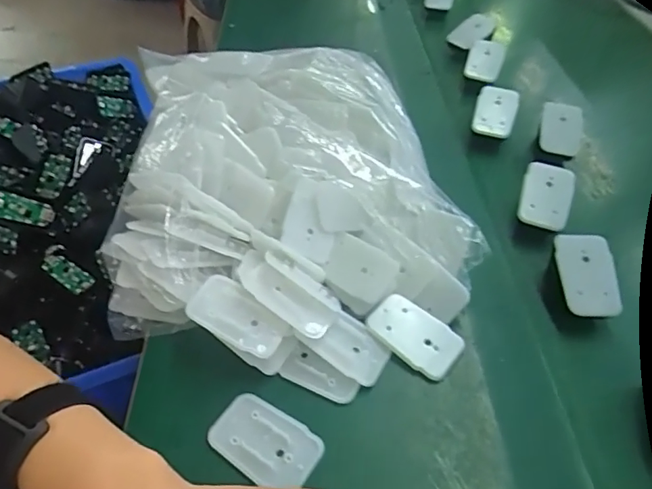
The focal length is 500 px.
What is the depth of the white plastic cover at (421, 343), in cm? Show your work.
Edge pixels: (379, 305), (452, 365)
Actual span: about 7.1 cm
Span in the image = sqrt((452 - 379)^2 + (365 - 305)^2) = 94 px
Distance = focal length * actual span / span in the image = 500 * 7.1 / 94 = 37.8 cm
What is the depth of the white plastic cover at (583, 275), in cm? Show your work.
Edge pixels: (579, 234), (596, 317)
Actual span: about 6.6 cm
Span in the image = sqrt((596 - 579)^2 + (317 - 234)^2) = 85 px
Distance = focal length * actual span / span in the image = 500 * 6.6 / 85 = 38.8 cm
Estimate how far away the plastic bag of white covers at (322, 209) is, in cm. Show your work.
Edge pixels: (102, 246), (486, 246)
Actual span: about 34.5 cm
Span in the image = 486 - 102 = 384 px
Distance = focal length * actual span / span in the image = 500 * 34.5 / 384 = 44.9 cm
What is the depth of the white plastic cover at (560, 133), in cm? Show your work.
Edge pixels: (560, 103), (560, 155)
Actual span: about 5.7 cm
Span in the image = 155 - 103 = 52 px
Distance = focal length * actual span / span in the image = 500 * 5.7 / 52 = 54.8 cm
